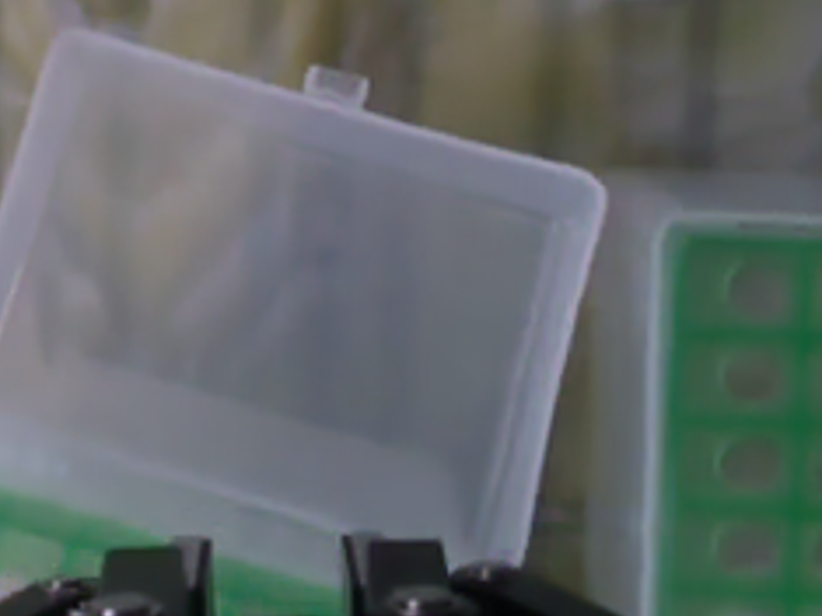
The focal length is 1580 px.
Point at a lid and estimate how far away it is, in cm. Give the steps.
Pixel: (271, 306)
Endpoints: (5, 200), (556, 372)
Apparent size = sqrt((556 - 5)^2 + (372 - 200)^2) = 577 px
True size ≈ 16.2 cm
Depth = focal length * true size / apparent size = 1580 * 16.2 / 577 = 44.4 cm
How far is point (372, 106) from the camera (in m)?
0.438
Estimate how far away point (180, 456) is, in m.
0.448
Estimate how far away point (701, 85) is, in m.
0.431
